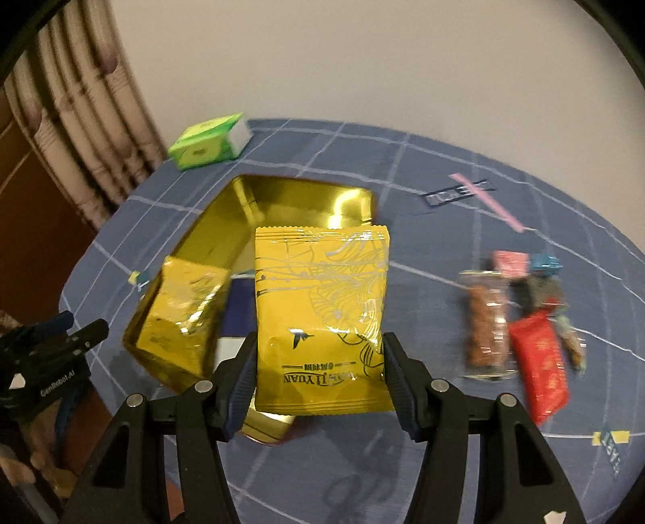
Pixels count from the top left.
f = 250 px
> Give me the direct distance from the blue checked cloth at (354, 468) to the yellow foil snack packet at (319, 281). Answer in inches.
6.0 in
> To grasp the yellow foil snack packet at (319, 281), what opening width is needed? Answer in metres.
0.055 m
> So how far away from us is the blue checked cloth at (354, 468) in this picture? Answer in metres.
0.147 m
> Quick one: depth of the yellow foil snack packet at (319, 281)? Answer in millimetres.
114 mm
